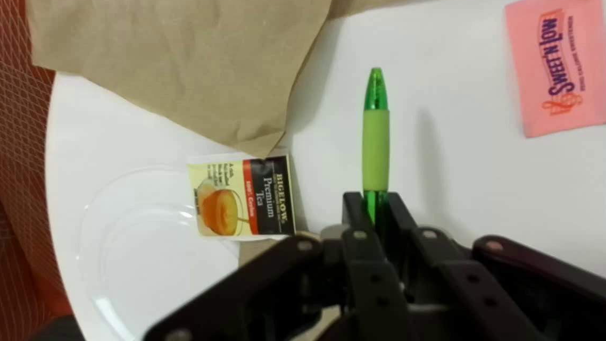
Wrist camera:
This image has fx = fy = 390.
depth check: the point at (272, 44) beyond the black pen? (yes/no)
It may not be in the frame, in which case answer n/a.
n/a

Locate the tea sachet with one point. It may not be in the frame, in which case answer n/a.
(243, 196)

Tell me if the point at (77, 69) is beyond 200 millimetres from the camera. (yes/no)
yes

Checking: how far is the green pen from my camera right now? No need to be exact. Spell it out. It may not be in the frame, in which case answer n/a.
one hundred fifty-eight millimetres

